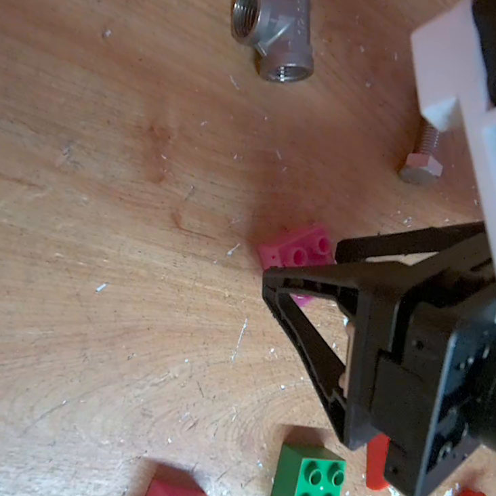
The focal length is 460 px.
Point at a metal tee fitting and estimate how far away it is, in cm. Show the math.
Pixel: (276, 17)
Opposite edges: (230, 17), (309, 16)
Size in the image = sqrt((309 - 230)^2 + (17 - 16)^2) = 79 px
Physical size ≈ 3.7 cm
Depth = focal length * physical size / size in the image = 460 * 3.7 / 79 = 21.5 cm
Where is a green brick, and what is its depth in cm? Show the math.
Pixel: (312, 482)
Opposite edges: (274, 476), (341, 491)
Size in the image = sqrt((341 - 274)^2 + (491 - 476)^2) = 69 px
Physical size ≈ 3.7 cm
Depth = focal length * physical size / size in the image = 460 * 3.7 / 69 = 24.7 cm
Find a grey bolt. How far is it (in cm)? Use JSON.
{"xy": [419, 160], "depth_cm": 26.3}
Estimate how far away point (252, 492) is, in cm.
24.5
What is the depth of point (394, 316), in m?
0.148
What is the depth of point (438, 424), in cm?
14.5
